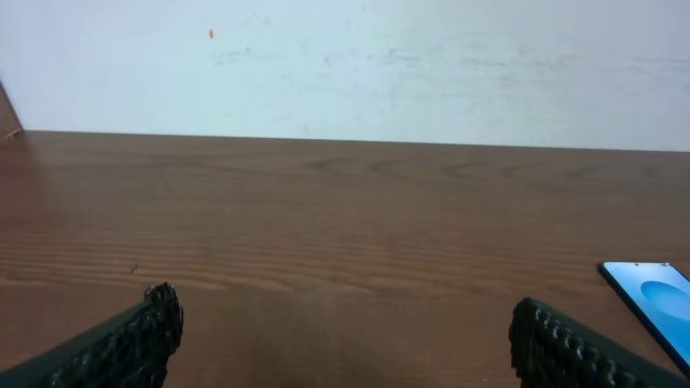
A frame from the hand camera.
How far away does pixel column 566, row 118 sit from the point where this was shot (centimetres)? 60.1 cm
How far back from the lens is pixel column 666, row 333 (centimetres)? 28.6 cm
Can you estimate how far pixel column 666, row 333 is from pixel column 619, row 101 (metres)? 0.451 m
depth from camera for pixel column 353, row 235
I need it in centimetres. 39.3 cm
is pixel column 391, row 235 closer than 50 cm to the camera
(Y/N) Y
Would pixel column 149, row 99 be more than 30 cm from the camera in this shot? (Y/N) Y
